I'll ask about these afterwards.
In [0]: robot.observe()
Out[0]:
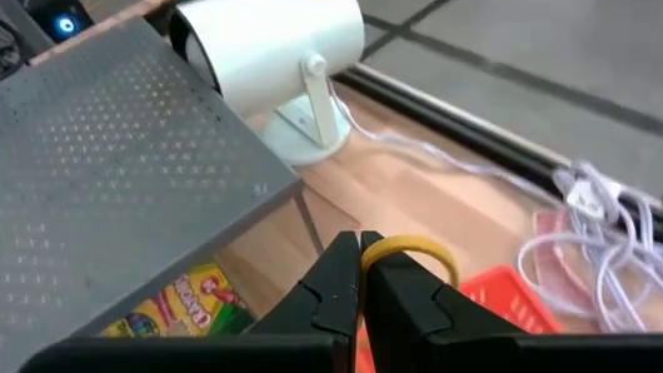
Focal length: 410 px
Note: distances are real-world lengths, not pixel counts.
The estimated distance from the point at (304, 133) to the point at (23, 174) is 25 centimetres.
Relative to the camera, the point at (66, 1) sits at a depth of 194 centimetres.
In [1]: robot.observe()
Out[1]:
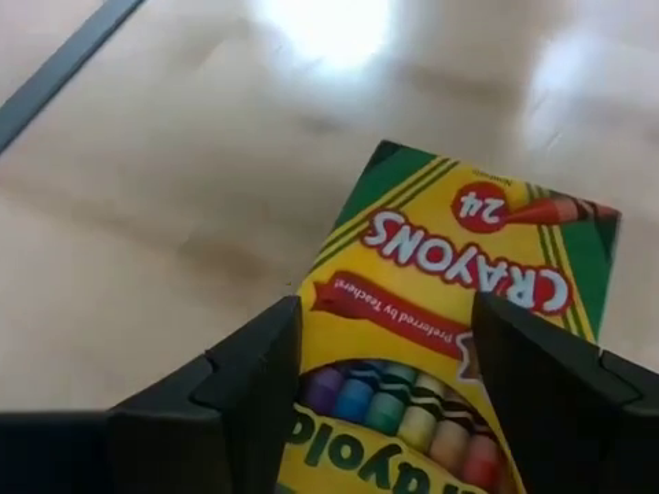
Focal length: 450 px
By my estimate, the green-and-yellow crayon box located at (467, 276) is 12 centimetres from the camera.
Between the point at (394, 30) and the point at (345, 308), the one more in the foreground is the point at (345, 308).
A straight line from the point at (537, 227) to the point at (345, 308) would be 6 centimetres long.
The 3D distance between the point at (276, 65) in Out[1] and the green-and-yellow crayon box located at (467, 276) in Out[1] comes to 11 centimetres.
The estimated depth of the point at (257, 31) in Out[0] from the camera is 31 centimetres.
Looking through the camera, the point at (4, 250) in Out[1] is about 15 centimetres away.
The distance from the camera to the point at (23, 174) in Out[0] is 28 centimetres.
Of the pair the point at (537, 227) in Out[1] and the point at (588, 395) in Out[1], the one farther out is the point at (537, 227) in Out[1].
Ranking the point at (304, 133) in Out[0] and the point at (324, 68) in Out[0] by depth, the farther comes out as the point at (304, 133) in Out[0].
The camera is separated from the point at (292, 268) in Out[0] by 35 centimetres.
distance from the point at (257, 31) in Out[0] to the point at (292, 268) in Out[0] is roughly 19 centimetres
